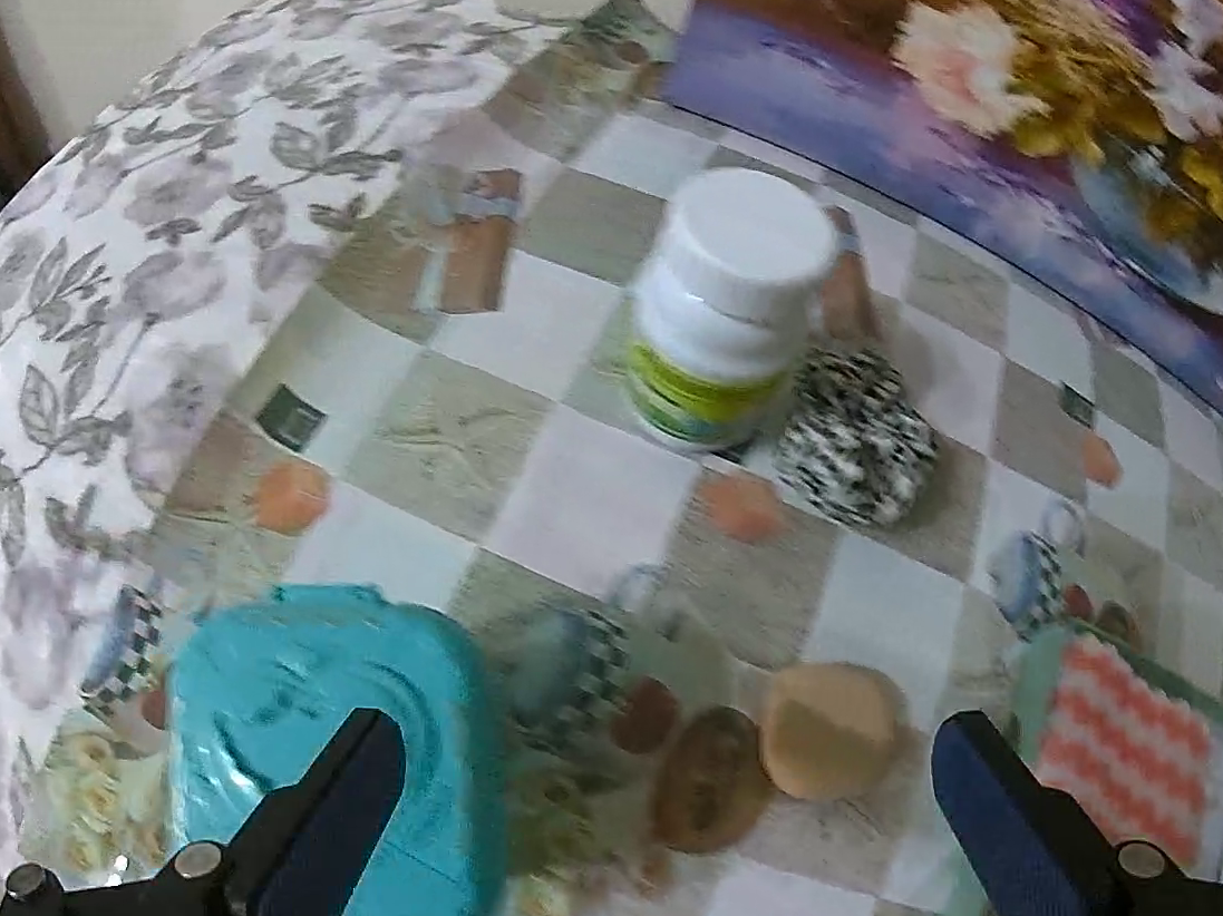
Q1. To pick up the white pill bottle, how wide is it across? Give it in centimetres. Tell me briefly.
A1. About 5.9 centimetres, judging by the image.

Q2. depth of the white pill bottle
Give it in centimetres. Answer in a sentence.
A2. Its depth is about 17.7 centimetres.

